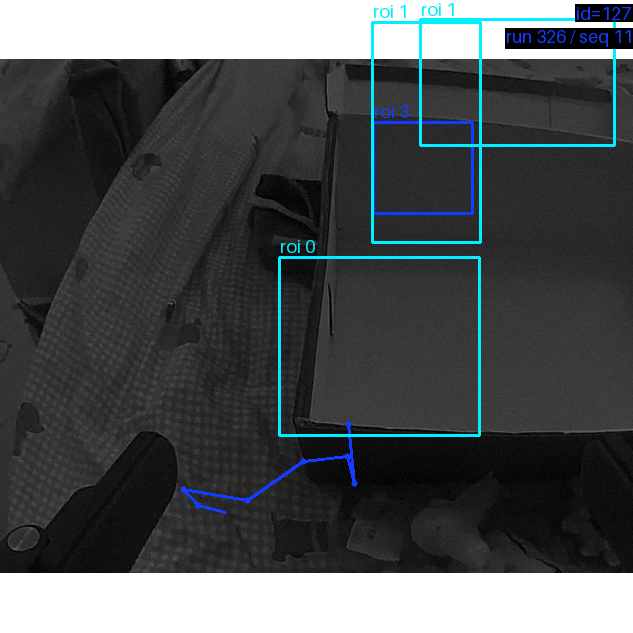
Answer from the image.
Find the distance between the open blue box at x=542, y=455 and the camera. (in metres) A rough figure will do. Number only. 0.22
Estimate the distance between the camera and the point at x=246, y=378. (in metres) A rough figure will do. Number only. 0.37
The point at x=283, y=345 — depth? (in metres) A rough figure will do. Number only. 0.39
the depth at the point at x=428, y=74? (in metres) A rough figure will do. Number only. 0.51
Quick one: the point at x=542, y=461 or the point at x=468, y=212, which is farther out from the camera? point at x=468, y=212
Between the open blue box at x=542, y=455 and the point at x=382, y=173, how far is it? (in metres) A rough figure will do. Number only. 0.24
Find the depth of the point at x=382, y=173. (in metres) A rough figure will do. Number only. 0.36
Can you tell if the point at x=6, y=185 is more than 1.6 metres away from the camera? no
